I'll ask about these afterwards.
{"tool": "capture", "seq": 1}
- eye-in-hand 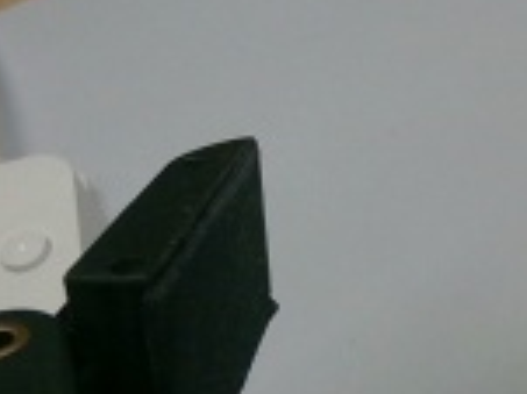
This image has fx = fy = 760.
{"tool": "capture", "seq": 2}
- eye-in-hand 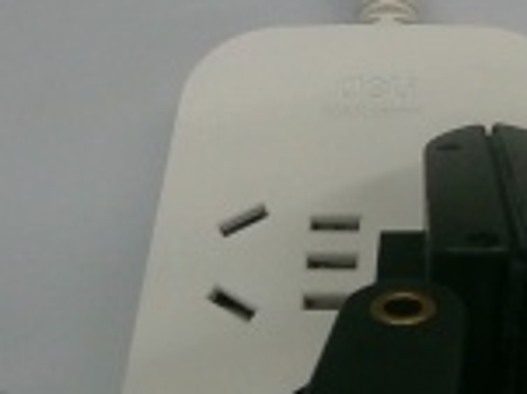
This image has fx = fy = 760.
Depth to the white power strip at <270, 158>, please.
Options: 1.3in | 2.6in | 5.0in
5.0in
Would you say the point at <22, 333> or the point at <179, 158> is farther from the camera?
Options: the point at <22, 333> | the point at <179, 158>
the point at <22, 333>
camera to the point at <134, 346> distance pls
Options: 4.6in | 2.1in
4.6in
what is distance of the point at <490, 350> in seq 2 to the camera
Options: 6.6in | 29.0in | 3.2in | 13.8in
3.2in
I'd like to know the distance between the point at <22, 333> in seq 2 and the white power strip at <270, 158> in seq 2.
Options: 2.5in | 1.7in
2.5in
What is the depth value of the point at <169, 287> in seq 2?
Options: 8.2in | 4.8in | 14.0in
4.8in
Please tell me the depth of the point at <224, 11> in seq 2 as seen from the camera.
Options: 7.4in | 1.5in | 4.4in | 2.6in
7.4in
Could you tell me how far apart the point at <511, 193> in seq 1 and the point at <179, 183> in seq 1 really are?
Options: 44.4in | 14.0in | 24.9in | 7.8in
7.8in
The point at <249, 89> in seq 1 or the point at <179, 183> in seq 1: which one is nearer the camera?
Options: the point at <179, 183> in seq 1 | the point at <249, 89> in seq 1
the point at <179, 183> in seq 1
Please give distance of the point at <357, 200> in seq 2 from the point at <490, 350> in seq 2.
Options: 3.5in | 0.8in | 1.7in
1.7in
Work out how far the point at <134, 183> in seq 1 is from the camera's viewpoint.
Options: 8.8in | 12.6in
12.6in
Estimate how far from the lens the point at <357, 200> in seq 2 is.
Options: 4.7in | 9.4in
4.7in
